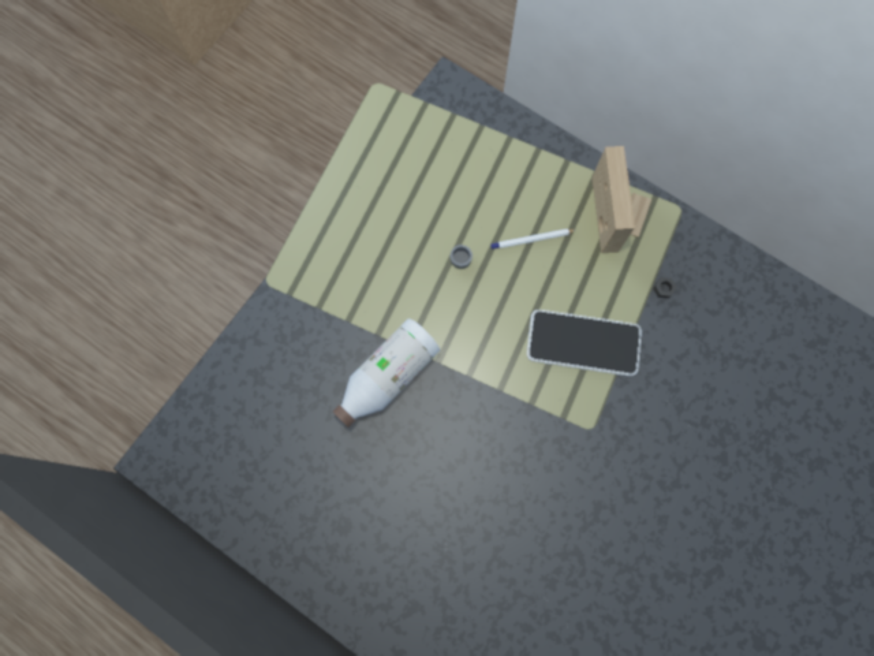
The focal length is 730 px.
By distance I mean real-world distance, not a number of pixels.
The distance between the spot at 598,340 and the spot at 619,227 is 15.5 cm.
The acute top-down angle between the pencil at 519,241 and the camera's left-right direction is 12°.
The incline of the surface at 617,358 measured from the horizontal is 0°.
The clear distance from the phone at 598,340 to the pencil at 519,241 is 10.0 cm.
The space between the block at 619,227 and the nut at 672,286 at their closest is 6.7 cm.
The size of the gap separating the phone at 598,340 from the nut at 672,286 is 5.3 cm.
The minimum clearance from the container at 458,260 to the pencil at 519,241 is 3.1 cm.
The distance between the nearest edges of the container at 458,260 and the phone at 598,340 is 11.2 cm.
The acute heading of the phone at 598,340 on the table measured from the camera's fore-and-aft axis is 81°.
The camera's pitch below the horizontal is 75°.
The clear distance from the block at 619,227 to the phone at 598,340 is 9.8 cm.
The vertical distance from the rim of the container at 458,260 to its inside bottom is 1.5 cm.
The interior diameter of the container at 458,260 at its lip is 2.5 cm.
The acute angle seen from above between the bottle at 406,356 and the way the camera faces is 44°.
